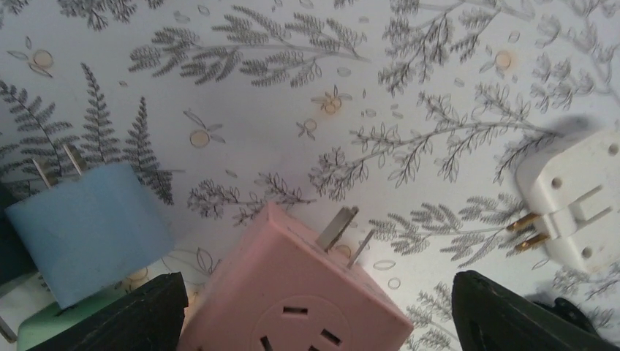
> Work out how much the end effector should move sideways and vertically to point at the white power strip at (x=566, y=175). Answer in cm. Number only. Positive means left and up.
(-12.3, 0.6)
> 9.9 centimeters forward along the gripper axis — would that still leave it short of the white power strip at (x=566, y=175)? Yes or no?
no
